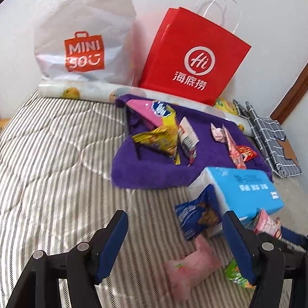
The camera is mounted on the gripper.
the blue snack packet at 197,215 overall length (centimeters): 6
line length the purple towel at 150,171 to the white plastic bag at 82,40 (centimeters): 31
deeper object, the blue snack packet at 197,215 vs the red paper bag at 194,62: red paper bag
